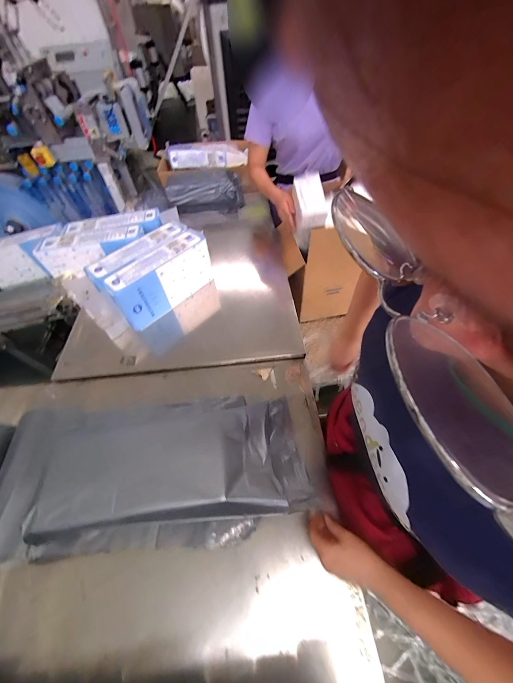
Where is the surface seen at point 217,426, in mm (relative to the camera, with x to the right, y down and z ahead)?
(-75, 166, 504)

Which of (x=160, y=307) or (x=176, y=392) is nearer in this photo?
(x=176, y=392)

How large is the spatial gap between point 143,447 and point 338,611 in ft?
1.40

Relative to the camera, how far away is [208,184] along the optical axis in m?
1.18

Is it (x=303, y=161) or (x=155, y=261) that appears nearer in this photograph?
(x=155, y=261)

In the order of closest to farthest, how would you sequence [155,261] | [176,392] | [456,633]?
[456,633]
[176,392]
[155,261]

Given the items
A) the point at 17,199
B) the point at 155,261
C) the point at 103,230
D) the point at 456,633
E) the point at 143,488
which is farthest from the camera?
the point at 17,199

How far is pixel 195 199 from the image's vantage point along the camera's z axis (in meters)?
1.19

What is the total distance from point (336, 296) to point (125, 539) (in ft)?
3.32

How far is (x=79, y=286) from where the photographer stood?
2.419 feet

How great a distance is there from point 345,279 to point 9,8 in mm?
2121

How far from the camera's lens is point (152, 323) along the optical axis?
0.81 m

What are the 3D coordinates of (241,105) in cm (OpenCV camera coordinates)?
(-9.1, -144.9, 159.2)

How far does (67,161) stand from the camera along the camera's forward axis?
4.049ft

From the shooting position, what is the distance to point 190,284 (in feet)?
2.80

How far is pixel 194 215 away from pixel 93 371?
2.723 feet

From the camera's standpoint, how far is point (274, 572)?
1.520ft

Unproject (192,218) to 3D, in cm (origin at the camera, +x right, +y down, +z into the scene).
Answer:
(-29.5, -56.9, 119.8)

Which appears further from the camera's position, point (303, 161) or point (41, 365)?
point (41, 365)

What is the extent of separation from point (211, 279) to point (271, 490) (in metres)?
0.69

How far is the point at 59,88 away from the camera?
44.44 inches

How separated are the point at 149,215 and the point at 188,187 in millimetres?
394

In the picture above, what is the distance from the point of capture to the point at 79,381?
0.70 m
